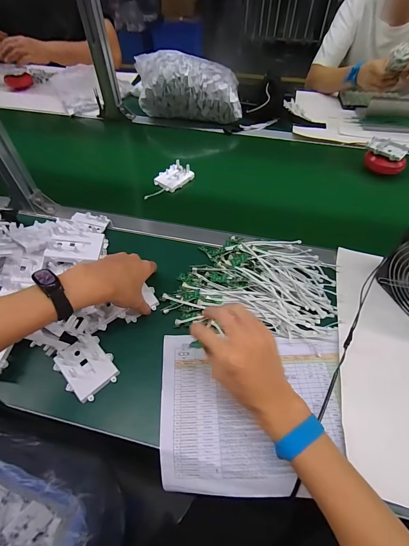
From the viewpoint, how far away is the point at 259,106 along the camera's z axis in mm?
840

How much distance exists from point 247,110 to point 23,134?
94.0 centimetres

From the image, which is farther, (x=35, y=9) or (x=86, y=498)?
(x=35, y=9)

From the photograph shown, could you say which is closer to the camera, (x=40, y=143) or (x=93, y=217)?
(x=93, y=217)

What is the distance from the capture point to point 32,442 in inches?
25.27

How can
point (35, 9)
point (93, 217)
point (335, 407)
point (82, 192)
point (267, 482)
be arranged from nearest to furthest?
point (267, 482) → point (335, 407) → point (93, 217) → point (35, 9) → point (82, 192)

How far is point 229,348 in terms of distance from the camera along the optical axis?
1.042 feet

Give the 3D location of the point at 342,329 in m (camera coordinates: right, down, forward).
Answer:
(0.216, 0.089, 0.448)

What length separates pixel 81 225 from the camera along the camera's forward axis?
1.891 feet

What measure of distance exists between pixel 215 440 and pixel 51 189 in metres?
1.437

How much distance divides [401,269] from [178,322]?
1.184 feet

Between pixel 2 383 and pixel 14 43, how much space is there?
1.016m

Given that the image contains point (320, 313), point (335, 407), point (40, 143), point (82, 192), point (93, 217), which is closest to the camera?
point (335, 407)

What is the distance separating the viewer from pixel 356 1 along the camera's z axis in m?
0.904

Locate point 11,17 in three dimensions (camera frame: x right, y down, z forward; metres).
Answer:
(-0.704, -0.933, 1.045)

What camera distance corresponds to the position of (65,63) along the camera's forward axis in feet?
3.216

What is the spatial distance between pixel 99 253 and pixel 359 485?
17.47 inches

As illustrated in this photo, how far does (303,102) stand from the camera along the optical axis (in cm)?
91.1

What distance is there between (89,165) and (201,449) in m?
1.469

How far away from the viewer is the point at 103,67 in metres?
0.748

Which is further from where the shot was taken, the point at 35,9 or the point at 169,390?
the point at 35,9

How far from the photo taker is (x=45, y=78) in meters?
1.004

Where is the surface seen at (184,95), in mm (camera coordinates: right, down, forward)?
(-55, -484, 780)
